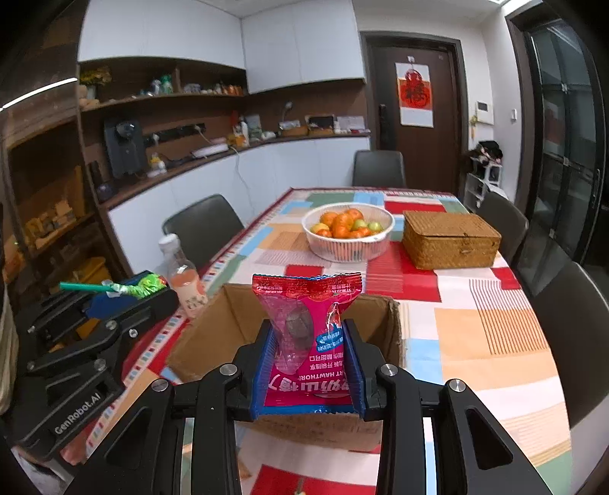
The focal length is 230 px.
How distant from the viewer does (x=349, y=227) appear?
0.631 metres

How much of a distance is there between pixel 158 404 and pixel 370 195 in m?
1.091

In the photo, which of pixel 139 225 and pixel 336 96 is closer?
pixel 139 225

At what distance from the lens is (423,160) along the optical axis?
79.30 inches

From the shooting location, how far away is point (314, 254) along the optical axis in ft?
2.081

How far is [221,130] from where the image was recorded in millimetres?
1849

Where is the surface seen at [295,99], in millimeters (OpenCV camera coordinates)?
(-122, -1543, 1845)

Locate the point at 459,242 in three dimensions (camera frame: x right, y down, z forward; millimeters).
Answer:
(356, -47, 470)

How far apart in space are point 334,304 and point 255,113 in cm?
250.1

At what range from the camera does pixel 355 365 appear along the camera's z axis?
0.080m

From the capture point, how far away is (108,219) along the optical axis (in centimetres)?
69.1

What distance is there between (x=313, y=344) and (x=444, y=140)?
2529 mm

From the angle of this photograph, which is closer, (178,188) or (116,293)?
(116,293)

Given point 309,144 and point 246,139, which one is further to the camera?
point 309,144

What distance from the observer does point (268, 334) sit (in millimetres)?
101

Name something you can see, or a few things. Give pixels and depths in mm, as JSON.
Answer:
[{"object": "patchwork tablecloth", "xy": [476, 328], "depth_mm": 353}, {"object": "red hawthorn snack packet", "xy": [305, 328], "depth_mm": 100}, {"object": "lollipop", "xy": [145, 286], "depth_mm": 135}]

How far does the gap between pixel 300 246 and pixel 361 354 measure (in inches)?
23.66

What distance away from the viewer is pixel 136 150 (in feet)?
3.294
